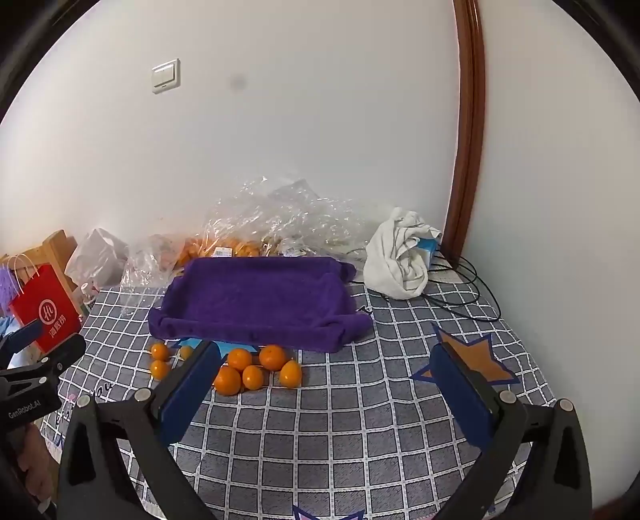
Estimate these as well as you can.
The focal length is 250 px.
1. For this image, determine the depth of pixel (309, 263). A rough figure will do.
0.53 m
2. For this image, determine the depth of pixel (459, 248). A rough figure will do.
0.67 m
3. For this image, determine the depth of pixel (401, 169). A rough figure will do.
0.59 m
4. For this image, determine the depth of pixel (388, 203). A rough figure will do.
0.65 m
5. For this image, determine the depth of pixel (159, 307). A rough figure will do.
0.44 m
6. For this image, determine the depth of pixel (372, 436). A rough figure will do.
0.26 m
